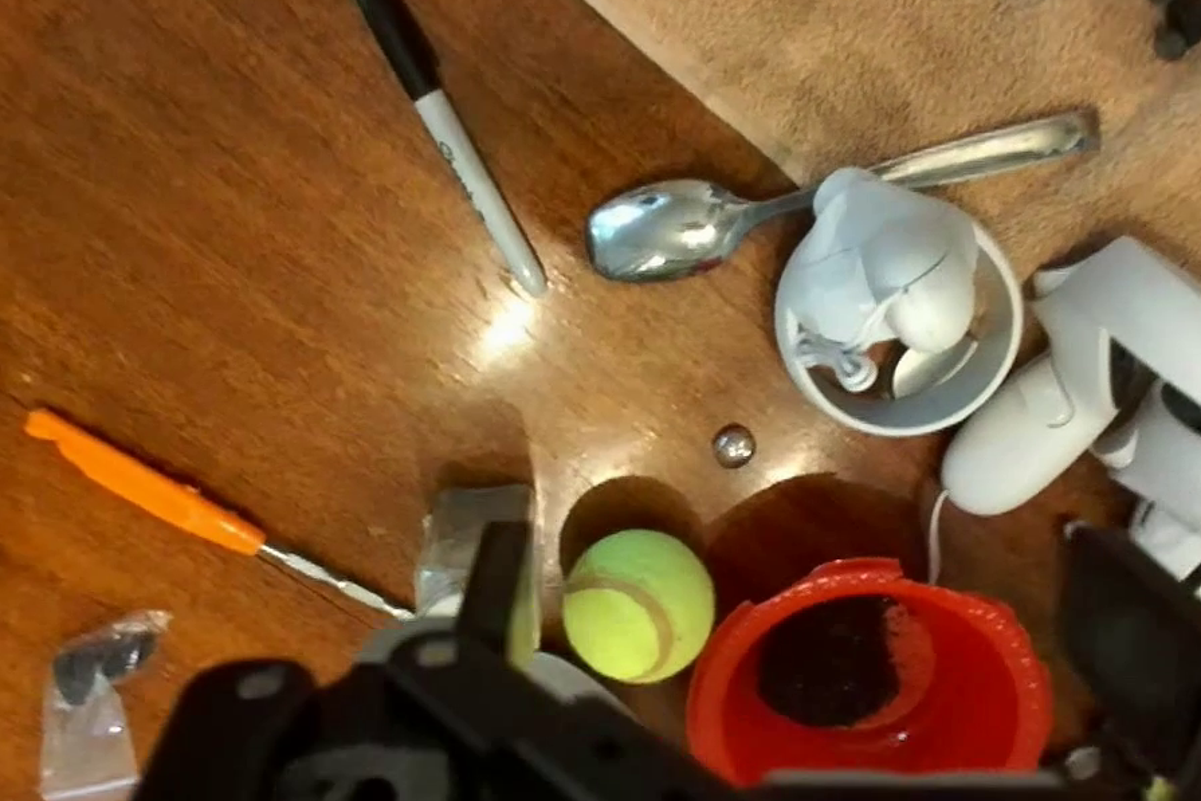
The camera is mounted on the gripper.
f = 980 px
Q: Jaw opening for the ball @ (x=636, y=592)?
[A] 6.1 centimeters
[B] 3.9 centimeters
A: A
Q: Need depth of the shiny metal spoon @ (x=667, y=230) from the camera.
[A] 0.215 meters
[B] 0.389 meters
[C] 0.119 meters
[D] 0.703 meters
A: B
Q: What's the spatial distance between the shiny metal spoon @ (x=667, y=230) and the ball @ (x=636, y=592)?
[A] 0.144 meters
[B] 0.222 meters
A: A
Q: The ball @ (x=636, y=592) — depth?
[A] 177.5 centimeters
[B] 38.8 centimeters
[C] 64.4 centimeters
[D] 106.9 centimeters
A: B
